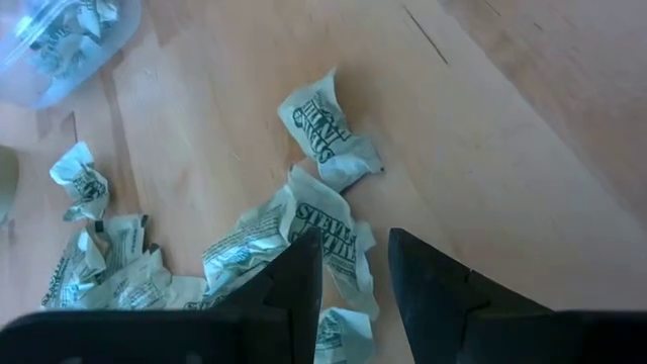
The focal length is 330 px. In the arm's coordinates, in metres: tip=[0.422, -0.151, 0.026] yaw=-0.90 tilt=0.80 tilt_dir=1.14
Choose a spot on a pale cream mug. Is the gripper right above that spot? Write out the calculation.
Pale cream mug: pixel (7, 156)
Spot straight below the gripper: (362, 244)
Offset right in the image ≈ -0.280 m
Offset up in the image ≈ 0.085 m
Image right, in the arm's axes = (cos(yaw), sin(yaw)) = (cos(-0.90), sin(-0.90)) = (0.622, -0.783)
Image up, in the arm's axes = (-sin(yaw), cos(yaw)) = (0.783, 0.622)
Move = offset right × image right + offset up × image up = -0.280 × (0.622, -0.783) + 0.085 × (0.783, 0.622) = (-0.108, 0.272) m
Target = tip + move = (0.422, -0.151) + (-0.108, 0.272) = (0.314, 0.121) m
Length of the move = √((-0.108)² + 0.272²) = 0.293 m
Lined up (within 0.02 m)? 0.293 ≥ 0.02, so no
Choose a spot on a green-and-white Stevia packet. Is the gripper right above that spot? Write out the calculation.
Green-and-white Stevia packet: pixel (342, 152)
Spot straight below the gripper: (362, 244)
Offset right in the image ≈ -0.004 m
Offset up in the image ≈ 0.034 m
Image right, in the arm's axes = (cos(yaw), sin(yaw)) = (cos(-0.90), sin(-0.90)) = (0.622, -0.783)
Image up, in the arm's axes = (-sin(yaw), cos(yaw)) = (0.783, 0.622)
Move = offset right × image right + offset up × image up = -0.004 × (0.622, -0.783) + 0.034 × (0.783, 0.622) = (0.024, 0.024) m
Target = tip + move = (0.422, -0.151) + (0.024, 0.024) = (0.446, -0.127) m
Length of the move = √(0.024² + 0.024²) = 0.034 m
Lined up (within 0.02 m)? 0.034 ≥ 0.02, so no
